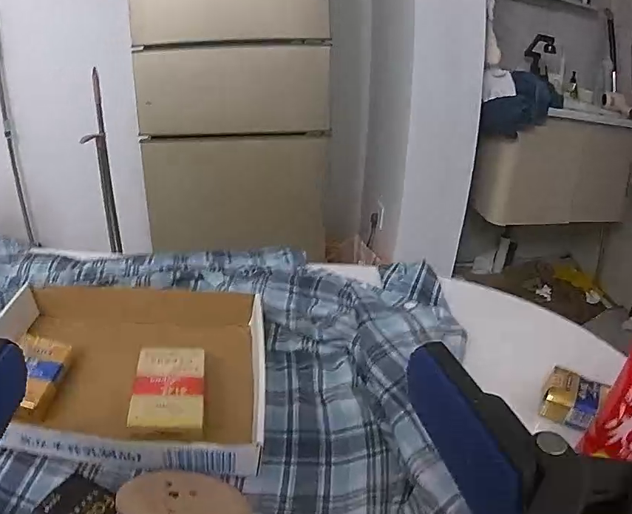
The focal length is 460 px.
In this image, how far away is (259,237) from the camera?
1.315 meters

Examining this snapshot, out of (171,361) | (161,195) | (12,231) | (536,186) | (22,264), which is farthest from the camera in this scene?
(12,231)

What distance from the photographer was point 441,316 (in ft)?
1.390

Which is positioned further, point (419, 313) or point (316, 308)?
point (316, 308)

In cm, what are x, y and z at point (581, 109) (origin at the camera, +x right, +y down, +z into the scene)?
(99.6, -48.4, 138.8)

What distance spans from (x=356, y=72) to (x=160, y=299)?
4.777 feet

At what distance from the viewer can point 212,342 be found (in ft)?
1.375

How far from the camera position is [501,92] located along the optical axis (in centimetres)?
128.5

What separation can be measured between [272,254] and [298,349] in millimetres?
185

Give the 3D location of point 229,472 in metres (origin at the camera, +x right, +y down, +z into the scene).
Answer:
(-0.053, 0.150, 0.287)

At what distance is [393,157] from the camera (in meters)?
1.465

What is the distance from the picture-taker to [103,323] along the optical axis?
0.419 m

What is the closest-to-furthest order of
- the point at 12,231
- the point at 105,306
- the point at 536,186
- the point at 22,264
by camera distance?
the point at 105,306 → the point at 22,264 → the point at 536,186 → the point at 12,231

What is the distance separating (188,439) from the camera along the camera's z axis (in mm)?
309

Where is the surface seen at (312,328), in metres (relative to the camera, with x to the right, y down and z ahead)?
(-0.002, 0.069, 0.439)

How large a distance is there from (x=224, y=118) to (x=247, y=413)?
3.110ft

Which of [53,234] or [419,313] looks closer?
[419,313]

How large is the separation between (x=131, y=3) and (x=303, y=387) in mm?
1038

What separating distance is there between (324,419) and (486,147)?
1.309 meters

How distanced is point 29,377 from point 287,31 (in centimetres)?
101.2

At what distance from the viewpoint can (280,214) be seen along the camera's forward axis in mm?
1290

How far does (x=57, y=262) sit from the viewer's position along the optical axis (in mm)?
497

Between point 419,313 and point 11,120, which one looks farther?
point 11,120
